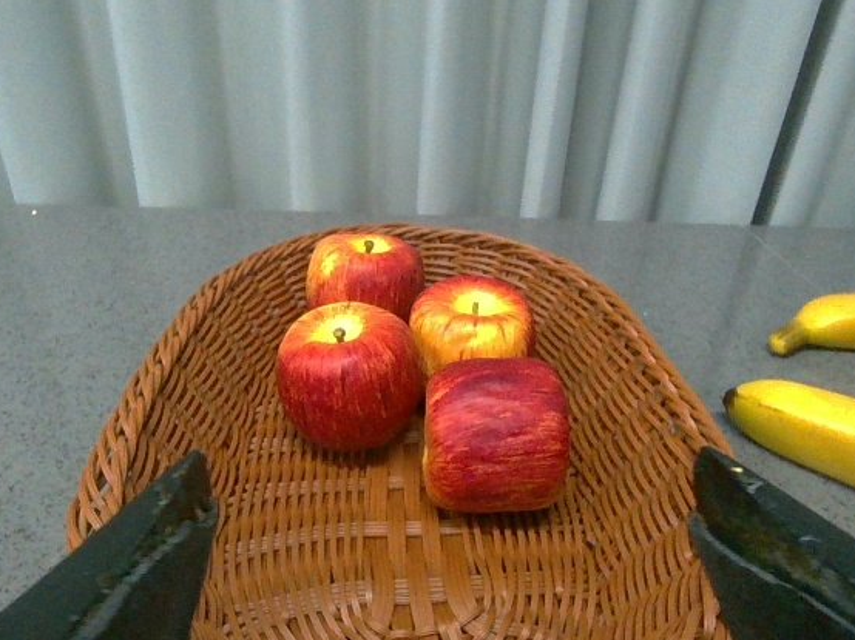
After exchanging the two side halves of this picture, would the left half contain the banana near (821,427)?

yes

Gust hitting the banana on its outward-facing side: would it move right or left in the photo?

left

